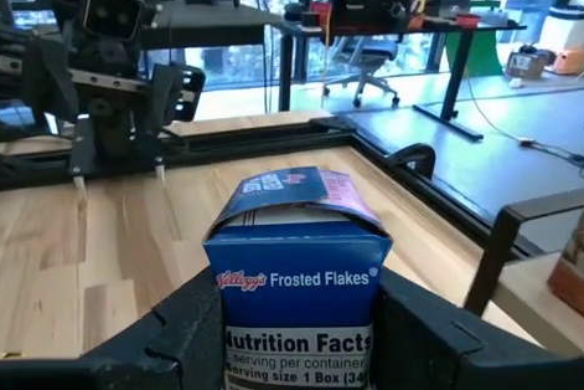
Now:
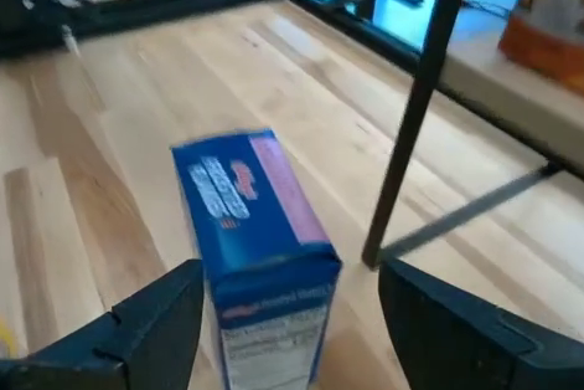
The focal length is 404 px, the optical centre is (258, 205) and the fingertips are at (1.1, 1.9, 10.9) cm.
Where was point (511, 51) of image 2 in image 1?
[559, 291]
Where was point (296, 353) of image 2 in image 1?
out of view
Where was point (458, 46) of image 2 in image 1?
[509, 275]
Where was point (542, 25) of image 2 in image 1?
out of view
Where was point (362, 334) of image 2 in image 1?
out of view
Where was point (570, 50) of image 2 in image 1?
out of view
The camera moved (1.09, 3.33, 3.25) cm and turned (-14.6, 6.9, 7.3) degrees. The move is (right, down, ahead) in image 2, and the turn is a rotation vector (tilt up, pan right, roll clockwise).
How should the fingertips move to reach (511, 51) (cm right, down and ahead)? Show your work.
In image 1: (559, 291)
Lens distortion: small
With the camera's turn undone = (559, 291) rotated by (14.6, -6.9, -7.3) degrees = (488, 152)
Disparity in y = 152 - 51 = 101 px
Pixels from centre = 152 - 205 = -53 px
Depth = (focal length * move down - pixels from centre * move ahead) / disparity = (404 * 3.33 - (-53) * 3.25) / 101 = (1345.32 - (-172.25)) / 101 = 1517.57 / 101 = 15.0 cm
Right of the camera = (x - centre x) * depth / focal length = (511 - 258) * 15.0 / 404 = 9.4 cm
Down from the camera = (y - centre y) * depth / focal length = (51 - 205) * 15.0 / 404 = -5.7 cm
From the fingertips = (right, down, depth) - fingertips = (9.4, -5.7, 15.0) - (1.1, 1.9, 10.9) = (8.3, -7.6, 4.1) cm
If I closed now, would that point be between the fingertips? no
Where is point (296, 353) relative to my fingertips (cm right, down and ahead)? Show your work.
In image 1: out of view, so can't triangulate
Depth by eye ≈ 15.8 cm
Right of the camera = (x - centre x) * depth / focal length = (296 - 258) * 15.8 / 404 = 1.5 cm
Down from the camera = (y - centre y) * depth / focal length = (353 - 205) * 15.8 / 404 = 5.8 cm
From the fingertips = (right, down, depth) - fingertips = (1.5, 5.8, 15.8) - (1.1, 1.9, 10.9) = (0.4, 3.9, 4.9) cm
If I closed now, would that point be between the fingertips? no
